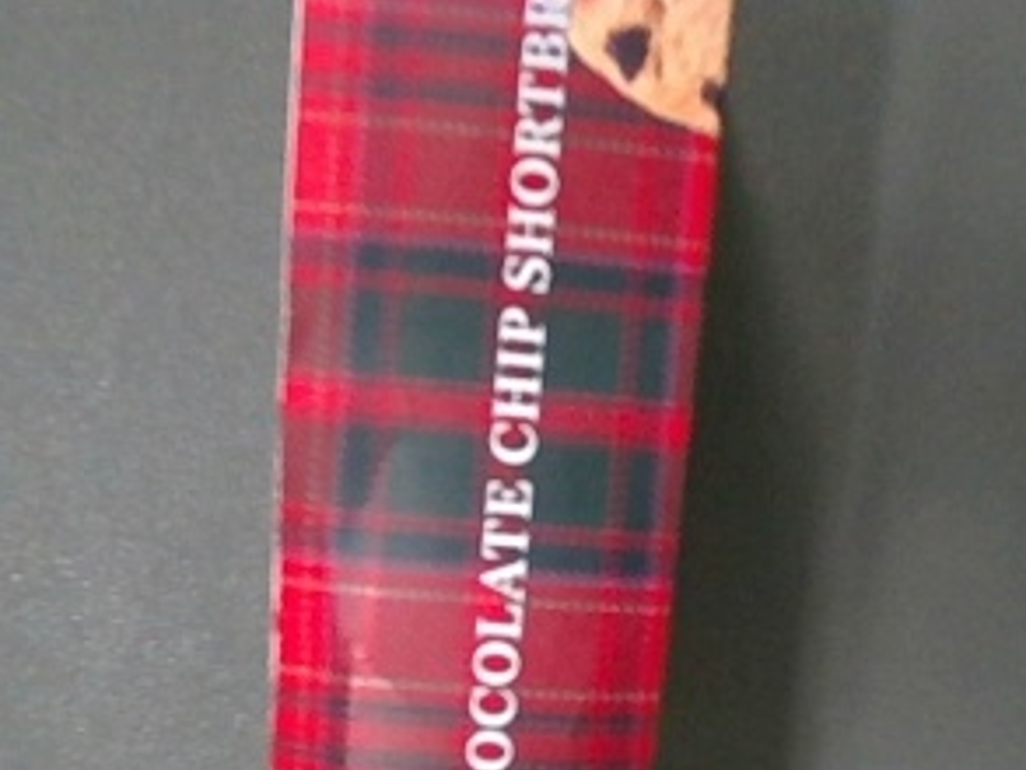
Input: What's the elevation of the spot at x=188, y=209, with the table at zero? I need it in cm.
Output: 0.0
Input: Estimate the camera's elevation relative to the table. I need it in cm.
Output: 21.1
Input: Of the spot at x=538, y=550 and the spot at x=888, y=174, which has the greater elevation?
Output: spot at x=538, y=550
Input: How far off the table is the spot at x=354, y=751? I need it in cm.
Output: 8.6
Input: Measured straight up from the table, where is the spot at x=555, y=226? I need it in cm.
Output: 8.6
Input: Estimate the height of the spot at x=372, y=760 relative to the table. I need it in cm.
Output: 8.6
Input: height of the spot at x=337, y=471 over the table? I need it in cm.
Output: 8.6
